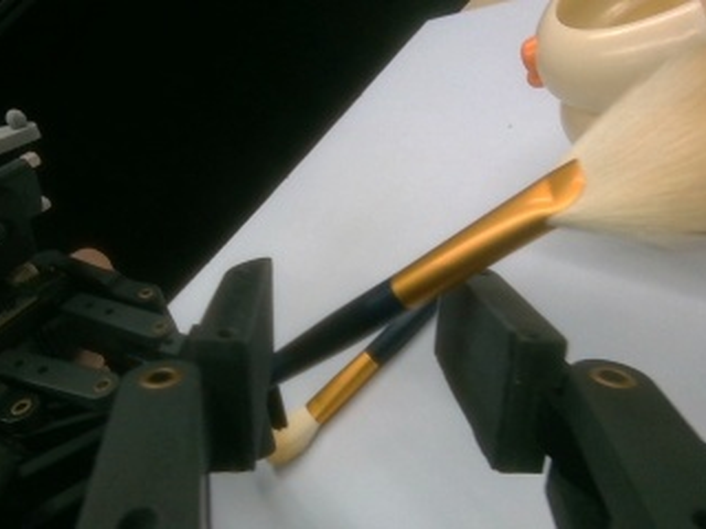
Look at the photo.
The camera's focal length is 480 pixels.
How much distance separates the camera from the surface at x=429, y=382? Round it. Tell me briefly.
Somewhere near 24 cm.
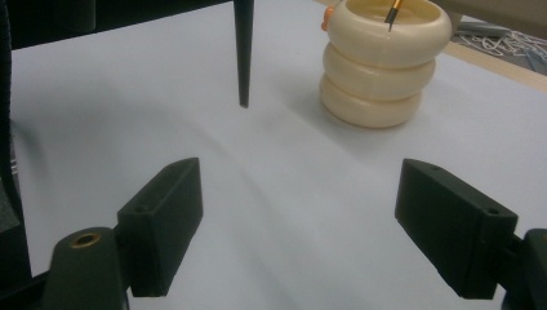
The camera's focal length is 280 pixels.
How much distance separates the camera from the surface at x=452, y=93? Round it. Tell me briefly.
Somewhere near 32 cm.
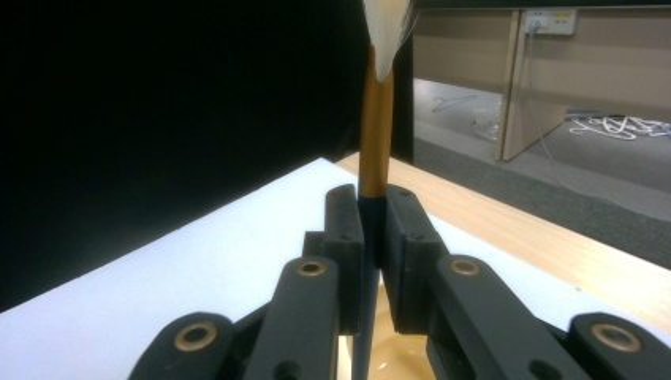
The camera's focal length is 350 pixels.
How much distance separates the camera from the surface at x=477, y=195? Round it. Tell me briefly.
Somewhere near 47 cm.
